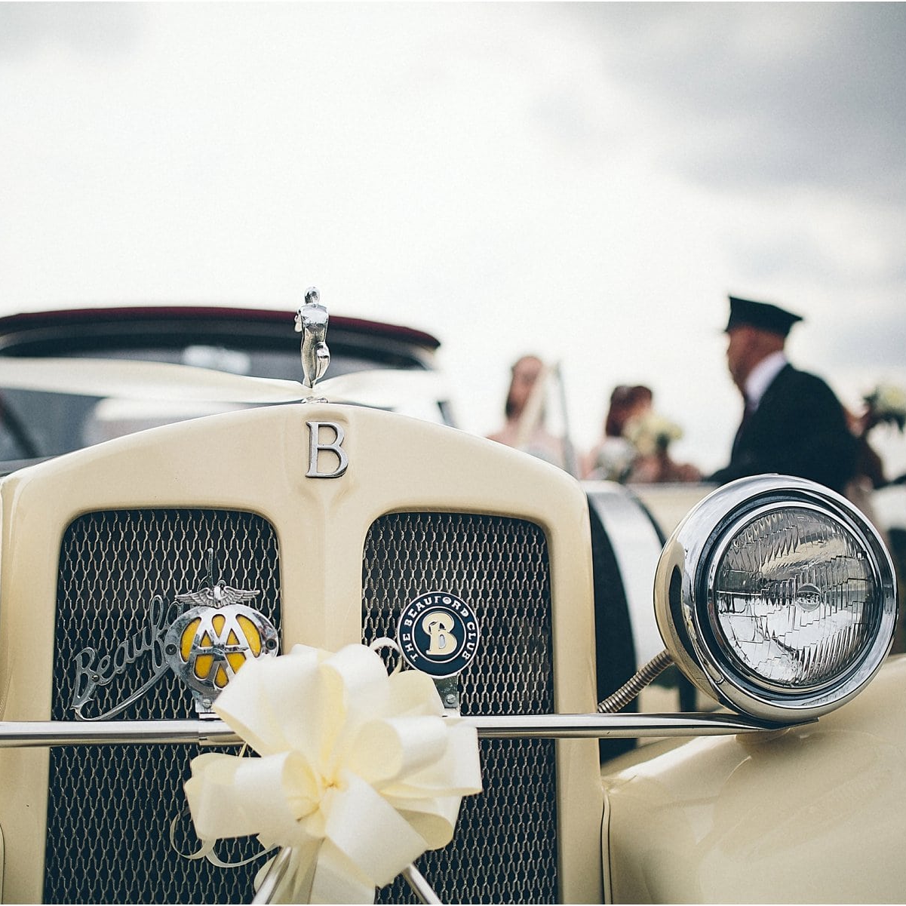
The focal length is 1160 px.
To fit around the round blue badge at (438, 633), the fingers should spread 84 mm.
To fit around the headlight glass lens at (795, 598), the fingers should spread 174 mm.
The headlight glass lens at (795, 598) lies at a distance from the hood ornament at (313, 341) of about 543 mm.
